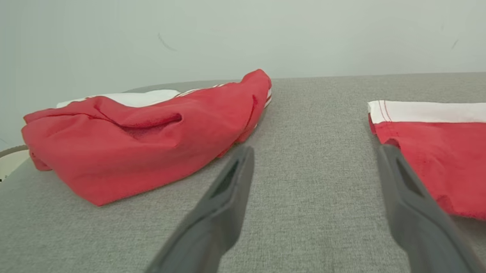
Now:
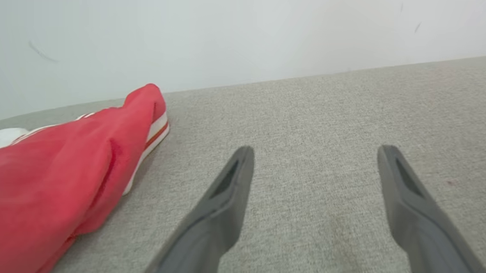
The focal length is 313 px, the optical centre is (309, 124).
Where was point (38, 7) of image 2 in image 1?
[168, 10]
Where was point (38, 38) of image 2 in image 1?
[165, 32]
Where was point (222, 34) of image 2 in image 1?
[296, 38]
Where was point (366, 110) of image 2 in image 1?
[402, 98]
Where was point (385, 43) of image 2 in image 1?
[427, 54]
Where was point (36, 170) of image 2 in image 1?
[214, 106]
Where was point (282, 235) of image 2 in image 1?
[345, 154]
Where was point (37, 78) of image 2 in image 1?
[159, 61]
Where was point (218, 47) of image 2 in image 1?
[292, 49]
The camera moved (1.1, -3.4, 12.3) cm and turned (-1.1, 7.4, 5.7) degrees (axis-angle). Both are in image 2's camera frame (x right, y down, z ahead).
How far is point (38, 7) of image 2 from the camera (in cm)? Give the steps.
Match in image 1: (168, 10)
Lens distortion: too large to triangulate
Depth ≈ 39.0 cm
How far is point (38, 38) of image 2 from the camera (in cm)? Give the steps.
Match in image 1: (165, 32)
Lens distortion: too large to triangulate
Depth ≈ 40.6 cm
